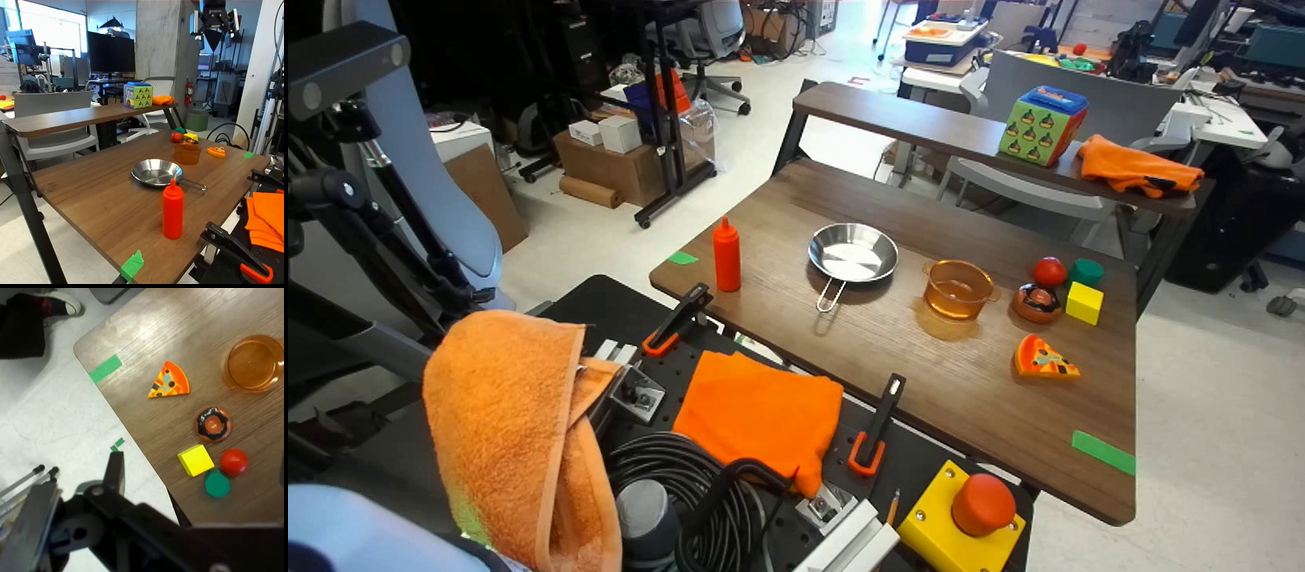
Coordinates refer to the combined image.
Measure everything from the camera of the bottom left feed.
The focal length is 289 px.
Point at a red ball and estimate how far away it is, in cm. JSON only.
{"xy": [235, 461], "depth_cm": 45.5}
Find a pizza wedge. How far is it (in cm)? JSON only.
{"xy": [171, 381], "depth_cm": 47.5}
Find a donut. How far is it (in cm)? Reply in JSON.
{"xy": [213, 425], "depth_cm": 46.3}
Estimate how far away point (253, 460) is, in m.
0.48
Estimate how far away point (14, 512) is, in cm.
104.5
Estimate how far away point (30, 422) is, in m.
1.28
